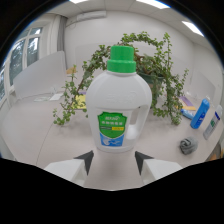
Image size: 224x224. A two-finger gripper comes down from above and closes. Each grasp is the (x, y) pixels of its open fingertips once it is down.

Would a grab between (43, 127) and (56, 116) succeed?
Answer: No

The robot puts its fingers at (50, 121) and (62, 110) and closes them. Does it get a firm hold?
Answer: Yes

